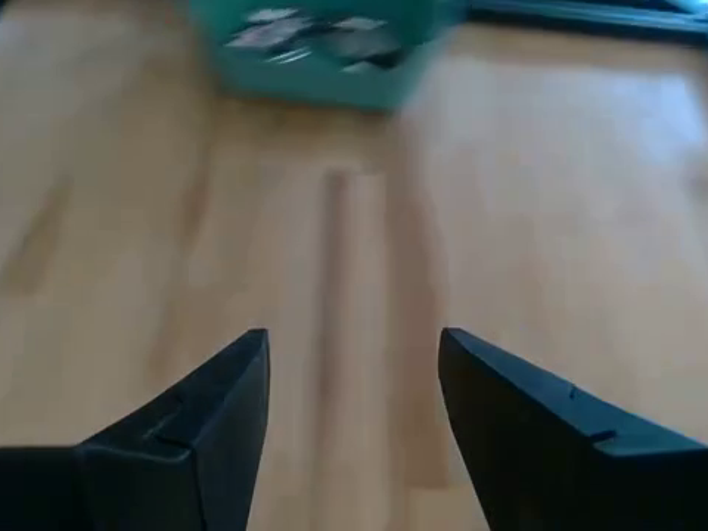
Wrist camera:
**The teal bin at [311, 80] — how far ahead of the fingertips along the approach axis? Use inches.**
12.4 in.

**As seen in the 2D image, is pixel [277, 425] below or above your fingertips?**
Below.

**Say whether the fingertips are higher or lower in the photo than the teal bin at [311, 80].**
Lower.

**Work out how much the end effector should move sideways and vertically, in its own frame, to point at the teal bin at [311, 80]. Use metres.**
0.014 m to the left / 0.060 m up.

